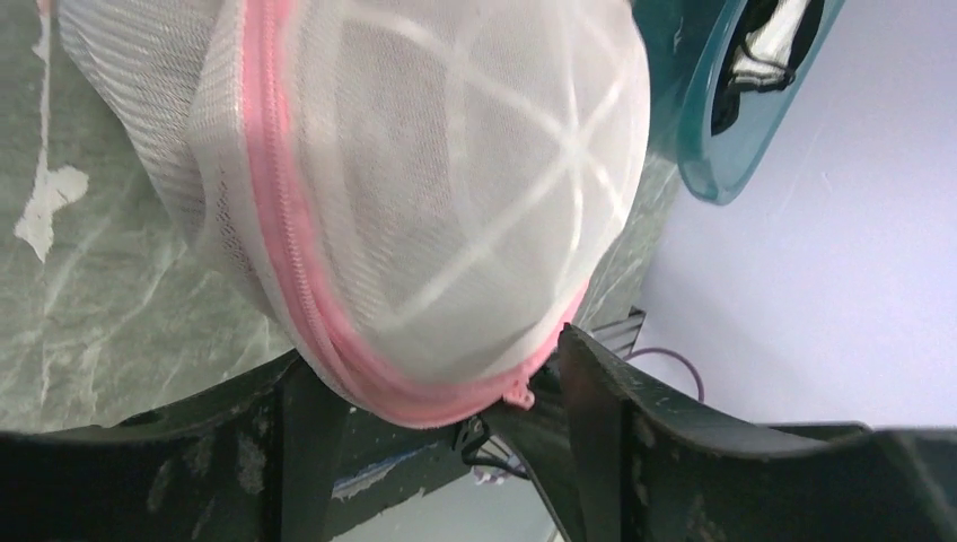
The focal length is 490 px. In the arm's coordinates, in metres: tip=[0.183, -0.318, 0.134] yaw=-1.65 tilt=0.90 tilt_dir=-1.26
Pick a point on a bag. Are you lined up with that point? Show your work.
Bag: pixel (389, 143)
Going straight down, the gripper lands at: (257, 213)
Gap right in the image ≈ -0.023 m (measured parallel to the ground, though from here the point appears right of the landing spot)
Gap up in the image ≈ 0.065 m
Image right, in the arm's axes = (cos(yaw), sin(yaw)) = (cos(-1.65), sin(-1.65)) = (-0.079, -0.997)
Image up, in the arm's axes = (-sin(yaw), cos(yaw)) = (0.997, -0.079)
Move = gap right · image right + gap up · image up = -0.023 · (-0.079, -0.997) + 0.065 · (0.997, -0.079) = (0.067, 0.018) m
New position = tip + move = (0.183, -0.318) + (0.067, 0.018) = (0.250, -0.300) m
Length of the move = √(0.067² + 0.018²) = 0.069 m
Lined up (within 0.02 m)? 0.069 ≥ 0.02, so no
